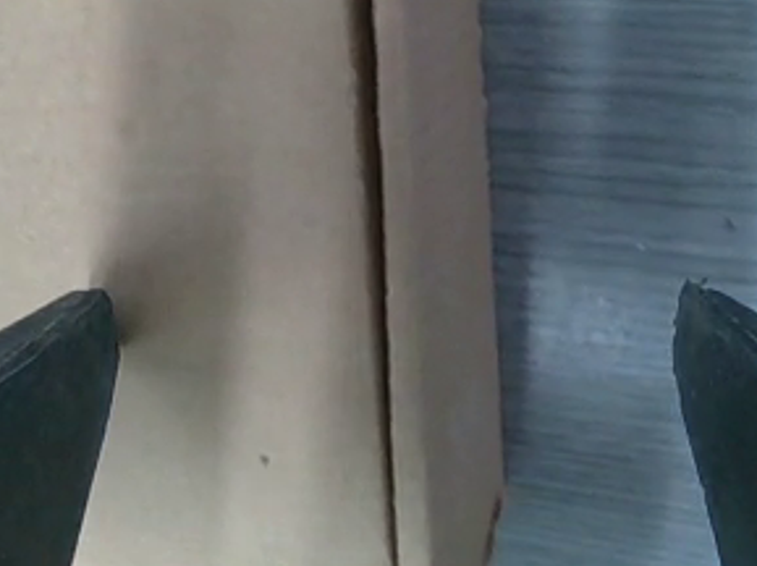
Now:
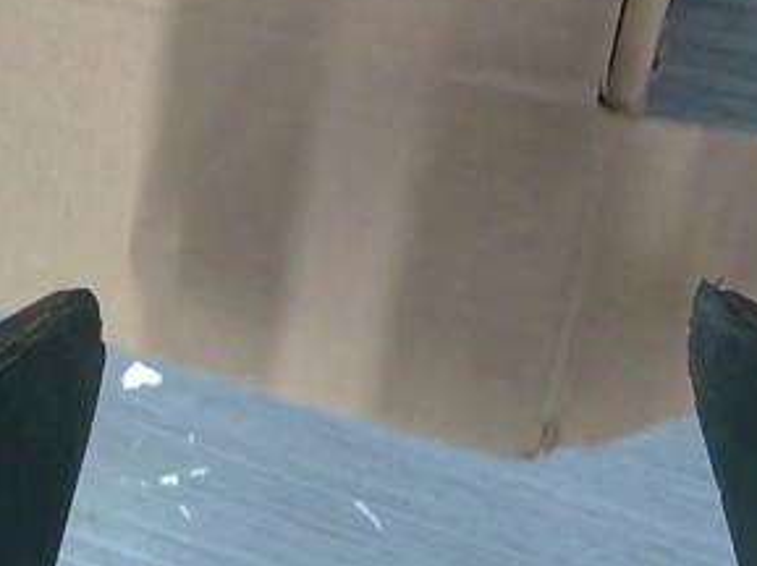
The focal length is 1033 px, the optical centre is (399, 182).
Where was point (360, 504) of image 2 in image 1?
out of view
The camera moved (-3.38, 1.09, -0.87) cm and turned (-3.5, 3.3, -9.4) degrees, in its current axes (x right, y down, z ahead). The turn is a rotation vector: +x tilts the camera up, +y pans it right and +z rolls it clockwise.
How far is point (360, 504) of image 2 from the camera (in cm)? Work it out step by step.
Same point in image 1: out of view, so can't triangulate
Depth ≈ 24.6 cm
